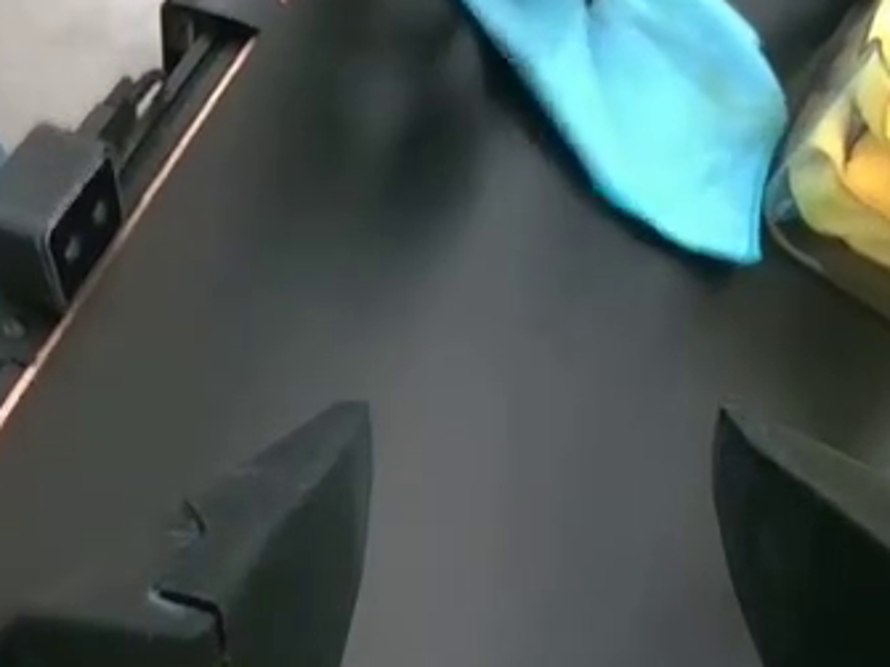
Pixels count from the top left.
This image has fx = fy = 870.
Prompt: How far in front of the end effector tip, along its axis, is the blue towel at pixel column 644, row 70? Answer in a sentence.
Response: The forward offset of the blue towel at pixel column 644, row 70 from the gripper's fingertips along the tool axis is 36.3 cm.

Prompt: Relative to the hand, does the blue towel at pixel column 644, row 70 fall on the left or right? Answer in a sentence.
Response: With the gripper as reference, the blue towel at pixel column 644, row 70 sits to the right.

